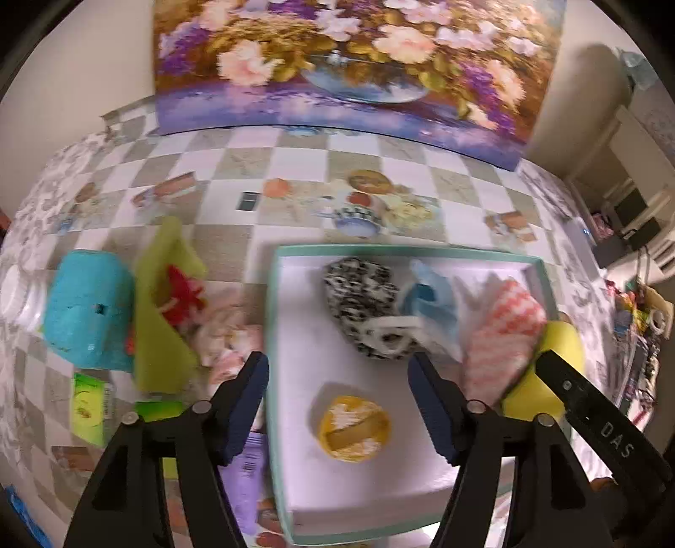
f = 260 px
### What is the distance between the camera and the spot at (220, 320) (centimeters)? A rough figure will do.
18

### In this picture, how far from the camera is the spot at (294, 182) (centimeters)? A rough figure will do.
26

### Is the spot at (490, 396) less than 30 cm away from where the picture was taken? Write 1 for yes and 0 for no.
1

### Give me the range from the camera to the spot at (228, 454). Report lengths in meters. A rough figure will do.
0.06

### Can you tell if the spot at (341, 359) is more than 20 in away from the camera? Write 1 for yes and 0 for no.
0

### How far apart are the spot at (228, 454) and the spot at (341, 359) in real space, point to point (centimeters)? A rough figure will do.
14

